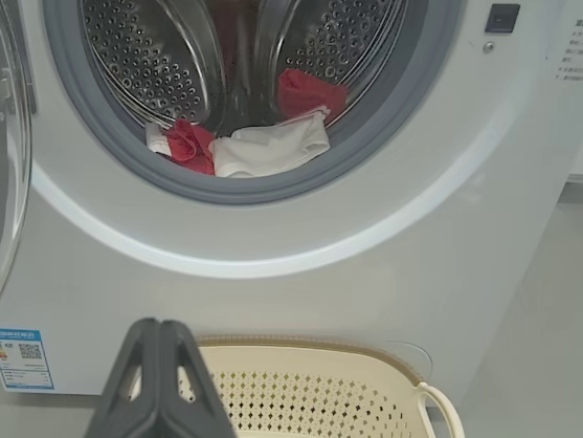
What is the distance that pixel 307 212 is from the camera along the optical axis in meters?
0.541

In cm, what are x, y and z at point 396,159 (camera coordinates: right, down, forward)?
(9.3, -5.3, 52.4)

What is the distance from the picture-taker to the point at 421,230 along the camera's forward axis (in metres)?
0.559

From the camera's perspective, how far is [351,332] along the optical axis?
62.6 cm

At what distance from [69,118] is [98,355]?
27.6 centimetres

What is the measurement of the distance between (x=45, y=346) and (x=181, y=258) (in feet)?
0.647

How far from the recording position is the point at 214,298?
57.3cm

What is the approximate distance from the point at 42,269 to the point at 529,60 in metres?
0.485

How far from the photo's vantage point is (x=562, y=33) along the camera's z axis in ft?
1.556

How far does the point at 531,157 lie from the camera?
52.8 centimetres

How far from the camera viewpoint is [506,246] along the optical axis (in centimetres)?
57.5

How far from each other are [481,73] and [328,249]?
204mm

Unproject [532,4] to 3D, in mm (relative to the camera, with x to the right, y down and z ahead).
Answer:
(179, -163, 467)

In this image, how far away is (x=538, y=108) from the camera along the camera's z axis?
50.6cm

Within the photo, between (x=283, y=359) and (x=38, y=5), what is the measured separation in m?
0.437

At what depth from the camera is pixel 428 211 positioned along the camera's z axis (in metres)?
0.545

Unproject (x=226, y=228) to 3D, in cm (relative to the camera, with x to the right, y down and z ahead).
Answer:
(-6.6, 1.0, 53.7)

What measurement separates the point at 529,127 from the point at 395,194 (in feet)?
0.391
